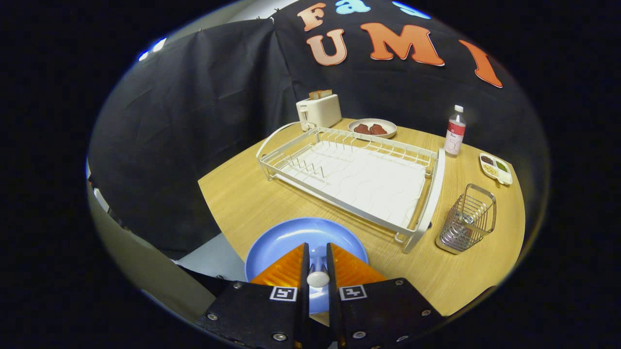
- What depth would a depth sensor at the camera report for the surface at (315, 118)? In centimetres, please.
- 55.9 centimetres
- Distance of the surface at (277, 164) from the lens? In centimetres, please.
- 45.6 centimetres
- i need the depth for the surface at (265, 82)
In centimetres, please.
- 79.0 centimetres
- Is the surface at (413, 228) at less than 16 centimetres from the camera? (yes/no)
- No
- How much further from the lens than the surface at (263, 178) is the surface at (416, 112)? In centimetres, please.
- 9.4 centimetres
- So how far is the surface at (277, 164) from the surface at (263, 178)? In centimetres, please.
- 6.4 centimetres
- What is the depth value of the surface at (254, 248)? In centimetres, please.
- 22.0 centimetres
